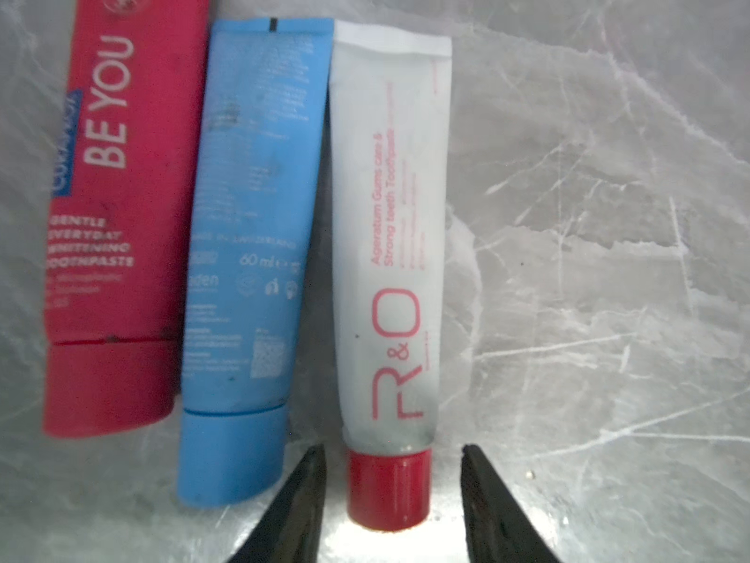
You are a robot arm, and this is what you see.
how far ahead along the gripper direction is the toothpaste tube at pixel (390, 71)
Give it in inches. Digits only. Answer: 2.7
